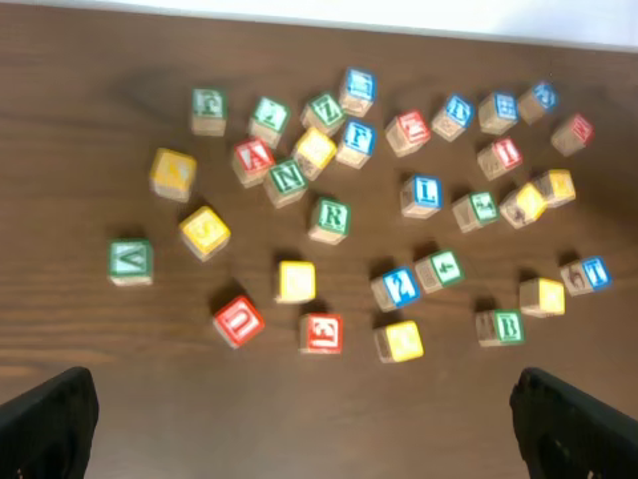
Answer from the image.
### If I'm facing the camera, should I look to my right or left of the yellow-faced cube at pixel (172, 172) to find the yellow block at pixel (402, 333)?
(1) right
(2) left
(2)

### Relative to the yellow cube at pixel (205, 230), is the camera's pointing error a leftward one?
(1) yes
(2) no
(2)

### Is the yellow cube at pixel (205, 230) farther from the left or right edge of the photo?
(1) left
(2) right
(2)

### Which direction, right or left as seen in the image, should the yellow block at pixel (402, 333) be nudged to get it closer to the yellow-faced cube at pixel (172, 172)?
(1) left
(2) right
(1)

